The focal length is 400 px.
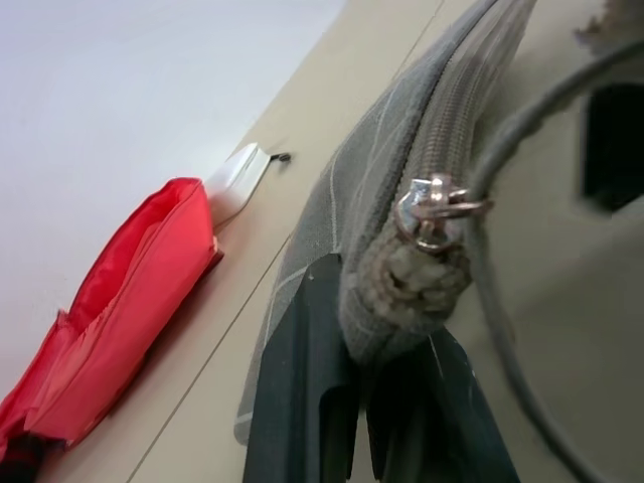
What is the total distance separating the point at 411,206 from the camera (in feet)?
0.200

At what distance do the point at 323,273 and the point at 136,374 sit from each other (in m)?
0.344

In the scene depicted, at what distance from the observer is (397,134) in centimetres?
7.7

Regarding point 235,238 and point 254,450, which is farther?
point 235,238

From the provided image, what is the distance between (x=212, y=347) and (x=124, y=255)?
205 millimetres

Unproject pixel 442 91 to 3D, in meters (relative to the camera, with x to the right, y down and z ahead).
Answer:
(0.025, -0.031, 0.081)

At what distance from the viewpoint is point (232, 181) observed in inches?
16.73

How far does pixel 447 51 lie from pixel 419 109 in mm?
26

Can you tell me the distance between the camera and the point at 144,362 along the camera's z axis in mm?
363

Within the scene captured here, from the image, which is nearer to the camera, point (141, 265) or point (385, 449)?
point (385, 449)

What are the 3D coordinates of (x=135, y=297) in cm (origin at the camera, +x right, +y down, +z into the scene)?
(-14.0, 4.1, 29.6)

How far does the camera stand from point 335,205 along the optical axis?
120 millimetres

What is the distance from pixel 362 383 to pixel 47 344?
470 mm

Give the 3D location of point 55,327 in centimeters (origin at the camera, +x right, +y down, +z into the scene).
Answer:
(-28.8, 9.2, 42.5)

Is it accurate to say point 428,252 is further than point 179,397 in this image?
No

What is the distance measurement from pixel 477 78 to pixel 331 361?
67 mm

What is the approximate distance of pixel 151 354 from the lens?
14.60 inches

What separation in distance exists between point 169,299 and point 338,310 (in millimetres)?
281

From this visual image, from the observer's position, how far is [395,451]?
62 millimetres

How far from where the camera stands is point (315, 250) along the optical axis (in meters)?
0.116

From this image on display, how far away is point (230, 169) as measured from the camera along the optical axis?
0.446 m

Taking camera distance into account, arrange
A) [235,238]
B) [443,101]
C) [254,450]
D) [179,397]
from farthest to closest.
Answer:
[235,238] → [179,397] → [443,101] → [254,450]

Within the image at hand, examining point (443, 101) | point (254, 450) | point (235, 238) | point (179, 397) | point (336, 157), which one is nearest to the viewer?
point (254, 450)
